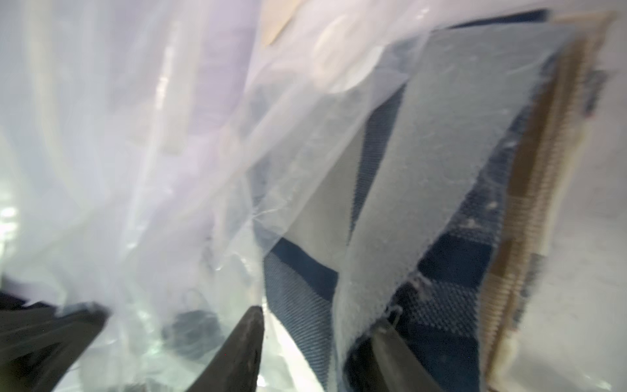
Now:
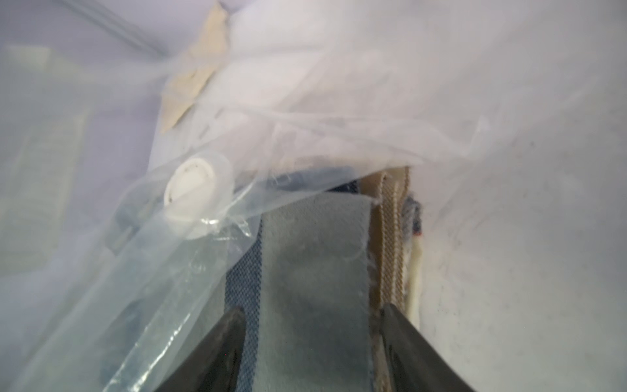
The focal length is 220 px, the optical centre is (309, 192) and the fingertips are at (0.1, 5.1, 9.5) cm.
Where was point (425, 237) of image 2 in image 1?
[597, 121]
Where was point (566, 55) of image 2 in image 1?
out of view
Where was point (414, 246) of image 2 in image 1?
[579, 131]
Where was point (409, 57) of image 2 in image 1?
out of view
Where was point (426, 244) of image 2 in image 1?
[596, 130]
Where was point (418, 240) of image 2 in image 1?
[586, 123]
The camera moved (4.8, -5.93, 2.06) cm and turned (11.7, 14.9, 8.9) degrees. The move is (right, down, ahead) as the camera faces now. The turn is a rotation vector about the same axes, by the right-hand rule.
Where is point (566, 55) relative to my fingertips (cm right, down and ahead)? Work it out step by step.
Match in image 1: out of view, so can't triangulate
Depth ≈ 14.6 cm
Right of the camera ≈ 17.2 cm
Down from the camera ≈ -8.5 cm
From the fingertips = (right, down, depth) - fingertips = (17.2, -8.5, 14.6) - (0.1, 5.1, 9.5) = (17.1, -13.6, 5.1) cm
Would closing now pinch that exact spot? no
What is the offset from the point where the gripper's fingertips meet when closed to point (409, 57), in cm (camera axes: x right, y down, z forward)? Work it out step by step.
Match in image 1: out of view, so can't triangulate
Depth ≈ 20.7 cm
Right of the camera ≈ 9.5 cm
Down from the camera ≈ -11.9 cm
From the fingertips = (right, down, depth) - fingertips = (9.5, -11.9, 20.7) - (0.1, 5.1, 9.5) = (9.4, -17.0, 11.2) cm
Would closing now pinch that exact spot? no
